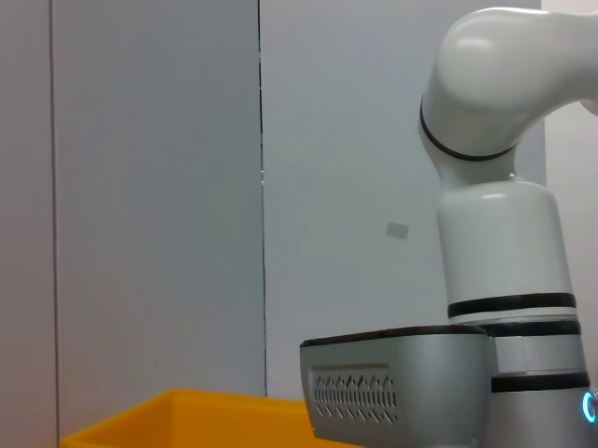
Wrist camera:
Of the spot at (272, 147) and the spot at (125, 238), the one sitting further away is the spot at (272, 147).
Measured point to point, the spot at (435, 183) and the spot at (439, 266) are 5 inches apart.
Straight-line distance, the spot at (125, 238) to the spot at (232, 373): 12 inches.
